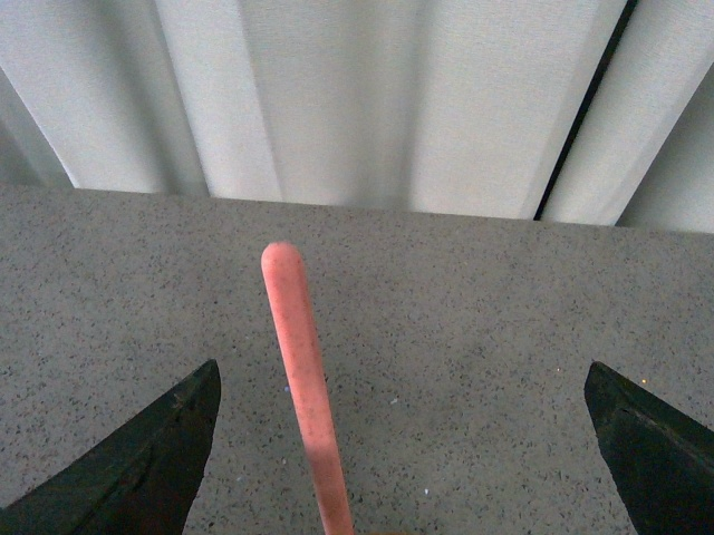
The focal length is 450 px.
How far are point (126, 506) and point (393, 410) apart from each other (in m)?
0.222

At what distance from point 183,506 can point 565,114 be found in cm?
34.3

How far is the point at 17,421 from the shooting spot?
0.267m

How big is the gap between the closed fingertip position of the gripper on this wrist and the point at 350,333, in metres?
0.214

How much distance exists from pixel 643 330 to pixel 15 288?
1.545 feet

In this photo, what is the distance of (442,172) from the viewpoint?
0.370 meters

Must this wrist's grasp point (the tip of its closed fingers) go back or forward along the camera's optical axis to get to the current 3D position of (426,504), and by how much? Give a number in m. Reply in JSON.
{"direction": "forward", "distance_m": 0.141}

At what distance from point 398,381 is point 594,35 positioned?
9.92 inches

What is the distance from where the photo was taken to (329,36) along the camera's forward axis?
29.8cm

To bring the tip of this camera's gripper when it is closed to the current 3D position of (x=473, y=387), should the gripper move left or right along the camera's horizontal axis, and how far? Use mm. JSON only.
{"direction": "right", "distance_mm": 67}

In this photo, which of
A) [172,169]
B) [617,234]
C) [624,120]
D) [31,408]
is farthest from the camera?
[172,169]

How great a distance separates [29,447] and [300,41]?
30.2 cm

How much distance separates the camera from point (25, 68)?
1.049 ft

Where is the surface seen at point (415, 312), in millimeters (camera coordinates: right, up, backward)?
(42, -29, -327)

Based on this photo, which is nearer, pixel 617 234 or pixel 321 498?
pixel 321 498

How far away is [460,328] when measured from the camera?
0.319 metres

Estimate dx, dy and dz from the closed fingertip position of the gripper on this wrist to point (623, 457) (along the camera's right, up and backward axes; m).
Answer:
(0.044, -0.014, 0.014)

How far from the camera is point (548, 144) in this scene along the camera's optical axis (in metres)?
0.339

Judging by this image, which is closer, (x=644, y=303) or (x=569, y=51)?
(x=569, y=51)

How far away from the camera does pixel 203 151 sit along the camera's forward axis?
386mm

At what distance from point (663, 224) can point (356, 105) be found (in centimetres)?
30.6

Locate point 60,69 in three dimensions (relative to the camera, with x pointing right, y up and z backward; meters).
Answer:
(-0.218, 0.150, -0.322)

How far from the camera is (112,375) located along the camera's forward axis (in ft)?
0.947

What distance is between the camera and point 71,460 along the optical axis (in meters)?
0.252

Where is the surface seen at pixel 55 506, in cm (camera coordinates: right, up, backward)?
(-4.1, -3.2, -6.0)

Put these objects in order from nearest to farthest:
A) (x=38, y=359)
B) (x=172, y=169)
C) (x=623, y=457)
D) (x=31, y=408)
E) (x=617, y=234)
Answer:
(x=623, y=457), (x=31, y=408), (x=38, y=359), (x=617, y=234), (x=172, y=169)

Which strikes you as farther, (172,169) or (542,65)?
(172,169)
